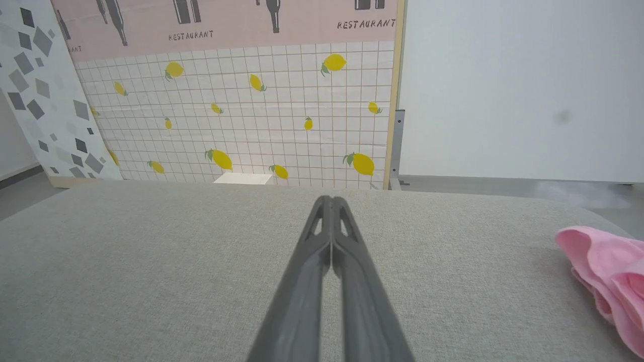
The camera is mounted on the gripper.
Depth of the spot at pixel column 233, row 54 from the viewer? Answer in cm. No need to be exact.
85 centimeters.
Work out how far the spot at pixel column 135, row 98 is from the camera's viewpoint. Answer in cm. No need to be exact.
99 centimeters.
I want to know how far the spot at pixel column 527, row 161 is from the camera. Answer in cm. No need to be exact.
97 centimeters.
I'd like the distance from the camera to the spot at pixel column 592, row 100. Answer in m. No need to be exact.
0.83 meters.
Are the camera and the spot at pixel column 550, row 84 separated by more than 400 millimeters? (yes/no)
Yes.
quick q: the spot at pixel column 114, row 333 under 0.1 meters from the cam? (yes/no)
No.
